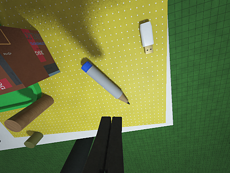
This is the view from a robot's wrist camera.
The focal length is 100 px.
Guess how far the USB stick at pixel [147, 37] is from the lens. I need it in inches. Round it. Approximately 6 inches
Calculate the distance from the marker at pixel [103, 81] to the USB stick at pixel [147, 37]. I need it in inches. Round it. Approximately 4 inches
How much distance separates the camera from the box at pixel [15, 59]? I need it in inches. Round it. Approximately 5 inches
If you measured from the camera, how much farther would point [52, 73] be than point [111, 20]? I need it in inches. Round it. Approximately 1 inch
Can you tell how far the cylinder at pixel [28, 114] is from the camera? I need it in inches. Round it. Approximately 7 inches
